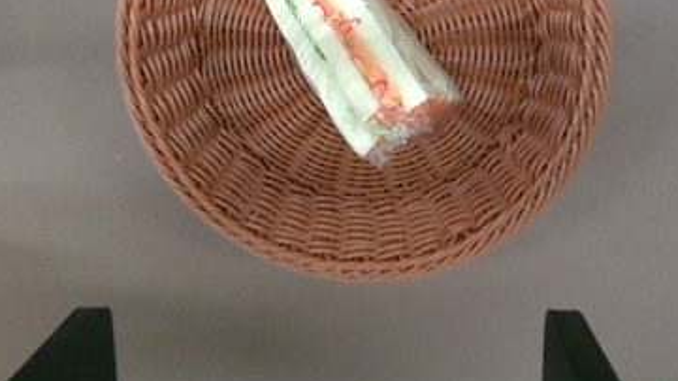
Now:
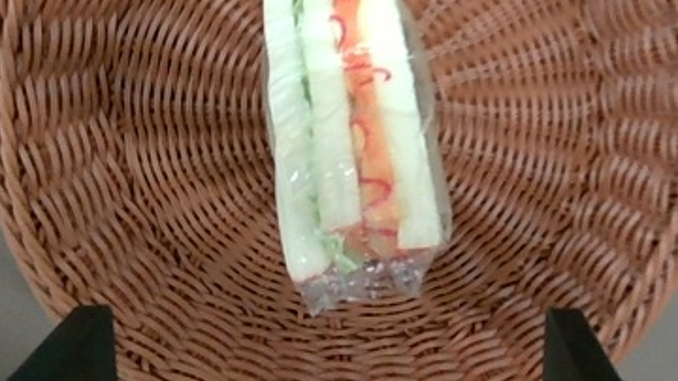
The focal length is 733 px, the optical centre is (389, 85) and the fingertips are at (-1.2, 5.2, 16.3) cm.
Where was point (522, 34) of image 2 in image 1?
out of view
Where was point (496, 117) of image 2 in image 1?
[465, 31]
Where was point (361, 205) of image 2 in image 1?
[376, 99]
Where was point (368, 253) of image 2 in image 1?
[393, 122]
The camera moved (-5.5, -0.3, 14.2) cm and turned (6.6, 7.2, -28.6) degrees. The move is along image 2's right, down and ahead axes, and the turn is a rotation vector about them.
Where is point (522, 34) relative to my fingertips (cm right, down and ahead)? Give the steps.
Match in image 1: out of view, so can't triangulate
Depth: about 31.7 cm
Right of the camera = (x - centre x) * depth / focal length = (522 - 389) * 31.7 / 733 = 5.8 cm
Down from the camera = (y - centre y) * depth / focal length = (34 - 85) * 31.7 / 733 = -2.2 cm
From the fingertips = (right, down, depth) - fingertips = (5.8, -2.2, 31.7) - (-1.2, 5.2, 16.3) = (7.0, -7.4, 15.4) cm
If I closed now, would that point be between the fingertips? no
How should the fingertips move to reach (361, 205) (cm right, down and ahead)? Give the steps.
Match in image 1: (376, 99)
Lens distortion: small
Without the rotation = (376, 99) rotated by (-6.6, -7.2, 28.6) degrees = (260, 150)
Shift in x = 260 - 361 = -101 px
Pixels from centre = 260 - 389 = -129 px
Depth = (focal length * move right - pixels from centre * move ahead) / shift = (733 * (-5.5) - (-129) * 14.2) / (-101) = (-4031.5 - (-1831.8)) / (-101) = -2199.7 / (-101) = 21.8 cm
Right of the camera = (x - centre x) * depth / focal length = (361 - 389) * 21.8 / 733 = -0.8 cm
Down from the camera = (y - centre y) * depth / focal length = (205 - 85) * 21.8 / 733 = 3.6 cm
From the fingertips = (right, down, depth) - fingertips = (-0.8, 3.6, 21.8) - (-1.2, 5.2, 16.3) = (0.4, -1.6, 5.5) cm
If I closed now, would that point be between the fingertips? no
